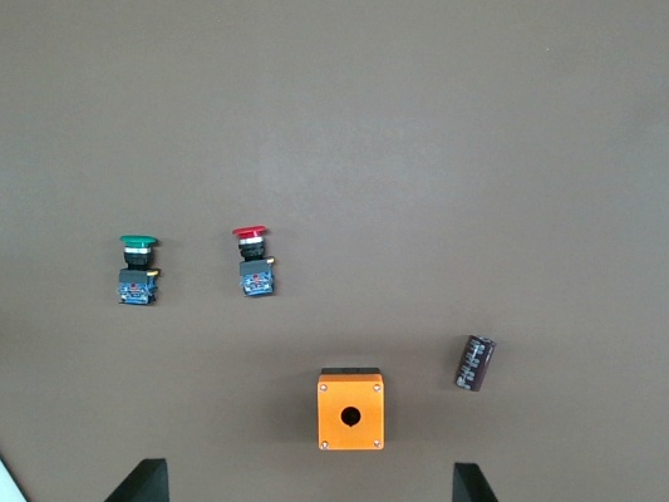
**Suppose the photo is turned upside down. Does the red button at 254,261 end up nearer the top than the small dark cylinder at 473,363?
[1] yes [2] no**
2

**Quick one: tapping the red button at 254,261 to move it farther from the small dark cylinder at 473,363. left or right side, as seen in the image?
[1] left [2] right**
2

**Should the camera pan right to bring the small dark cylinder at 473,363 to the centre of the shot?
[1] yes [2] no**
1

